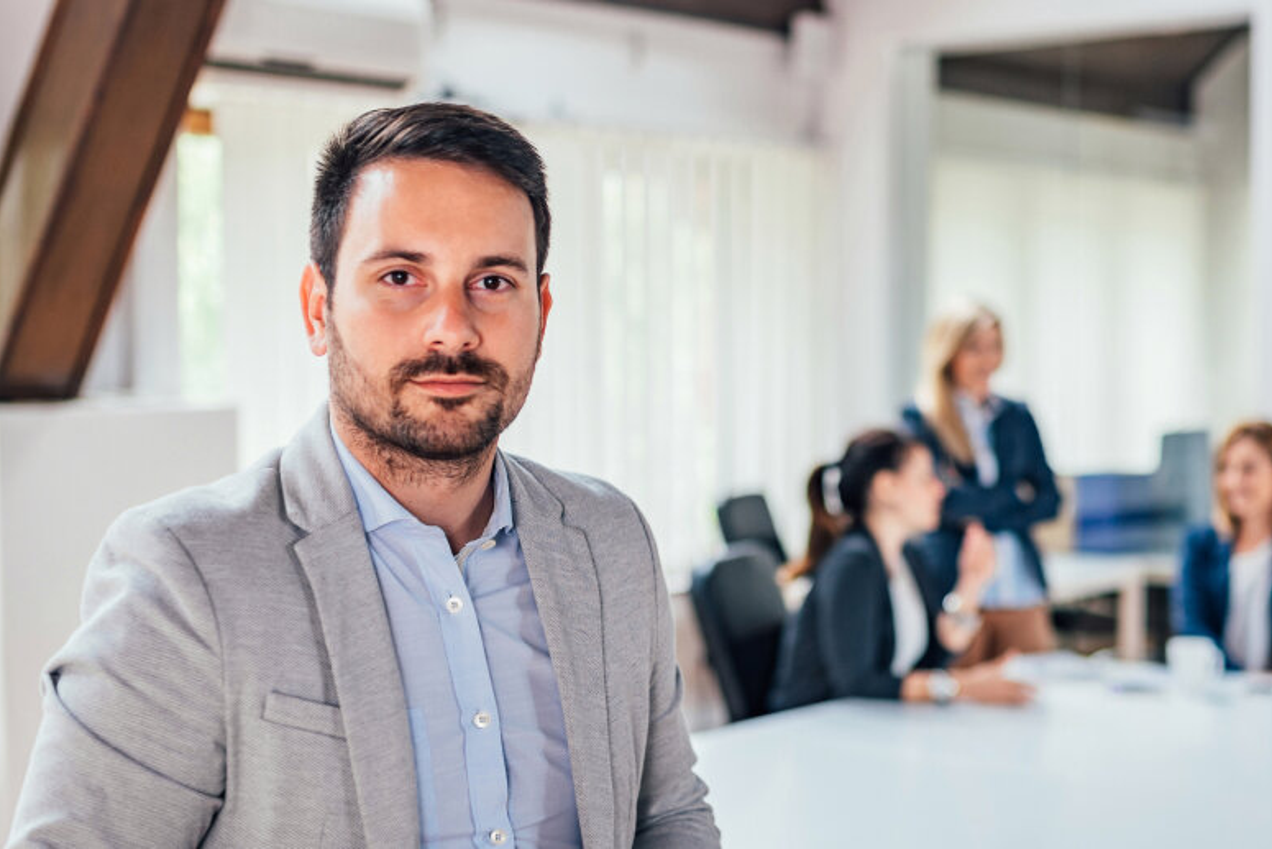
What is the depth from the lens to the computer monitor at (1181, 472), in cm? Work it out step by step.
Edge pixels: (1187, 430), (1187, 527)
Actual span across the view ≈ 32.9 cm
Span in pixels = 527 - 430 = 97 px
Focal length ≈ 1940 px
Depth = focal length · actual span / span in pixels = 1940 · 32.9 / 97 = 658.0 cm
